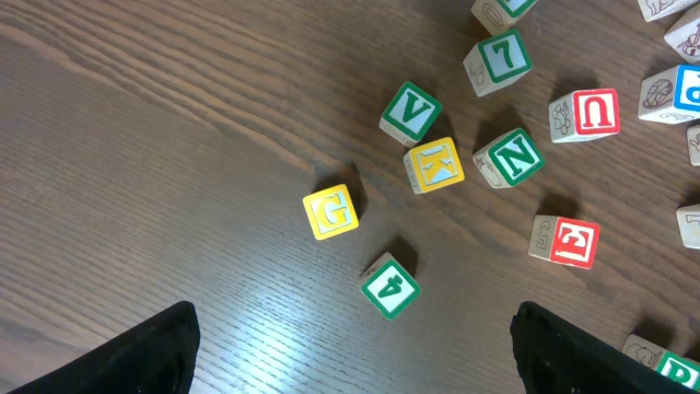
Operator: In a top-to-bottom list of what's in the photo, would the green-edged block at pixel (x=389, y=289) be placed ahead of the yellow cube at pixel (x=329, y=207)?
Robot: no
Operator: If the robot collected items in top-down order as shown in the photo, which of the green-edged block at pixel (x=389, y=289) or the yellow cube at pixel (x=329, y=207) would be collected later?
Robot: the green-edged block
